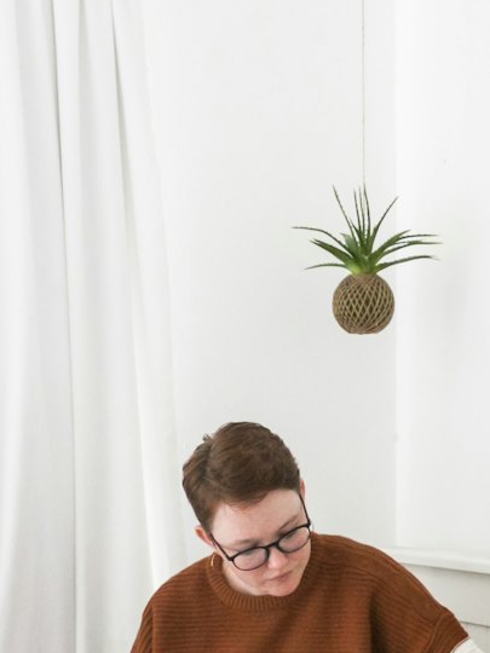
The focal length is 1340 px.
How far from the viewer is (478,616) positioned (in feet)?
7.81

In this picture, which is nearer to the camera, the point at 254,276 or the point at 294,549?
the point at 294,549

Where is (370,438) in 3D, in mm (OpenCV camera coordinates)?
(268, 238, 2825)

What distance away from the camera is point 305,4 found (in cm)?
284

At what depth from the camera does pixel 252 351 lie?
8.90ft

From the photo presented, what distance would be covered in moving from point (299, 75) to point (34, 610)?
1221mm

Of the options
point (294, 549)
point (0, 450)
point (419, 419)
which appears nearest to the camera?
point (294, 549)

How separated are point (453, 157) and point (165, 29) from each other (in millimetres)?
624

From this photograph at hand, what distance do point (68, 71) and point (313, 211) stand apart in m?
0.60

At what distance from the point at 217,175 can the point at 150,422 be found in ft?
1.80

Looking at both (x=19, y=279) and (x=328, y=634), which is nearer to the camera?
(x=328, y=634)

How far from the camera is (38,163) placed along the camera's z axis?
8.04 feet

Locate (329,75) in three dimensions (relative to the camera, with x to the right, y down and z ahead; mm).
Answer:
(180, -524, 2849)

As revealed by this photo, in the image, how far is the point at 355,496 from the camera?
2799 millimetres

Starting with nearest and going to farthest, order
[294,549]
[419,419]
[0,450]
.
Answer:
[294,549], [0,450], [419,419]

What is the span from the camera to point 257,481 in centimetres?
192

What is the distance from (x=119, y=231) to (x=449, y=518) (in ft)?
2.85

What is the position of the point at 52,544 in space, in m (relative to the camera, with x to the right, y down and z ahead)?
(-0.34, 0.39, 2.38)

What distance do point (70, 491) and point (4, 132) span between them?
2.11 feet

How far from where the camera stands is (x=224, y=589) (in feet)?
6.77

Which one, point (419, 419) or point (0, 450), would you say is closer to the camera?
point (0, 450)

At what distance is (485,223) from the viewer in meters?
2.60

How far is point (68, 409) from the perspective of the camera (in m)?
2.41
